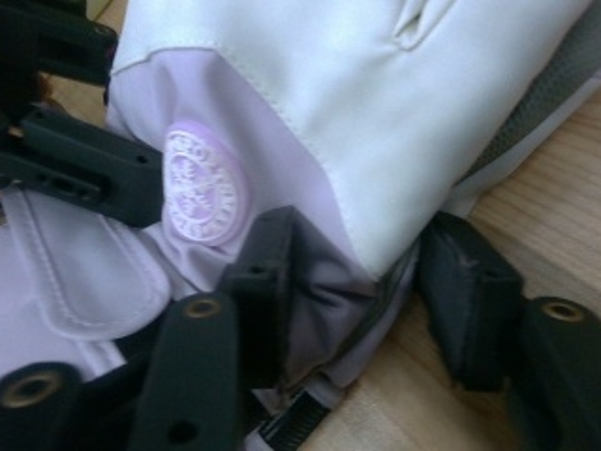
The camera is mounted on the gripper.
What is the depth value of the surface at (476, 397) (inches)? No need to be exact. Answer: about 4 in
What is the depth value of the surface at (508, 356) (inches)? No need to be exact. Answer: about 3 in
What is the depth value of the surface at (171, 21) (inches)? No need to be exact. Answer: about 3 in
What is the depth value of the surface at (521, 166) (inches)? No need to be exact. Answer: about 4 in
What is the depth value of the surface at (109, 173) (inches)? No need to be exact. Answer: about 4 in
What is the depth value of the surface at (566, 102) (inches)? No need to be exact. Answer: about 4 in
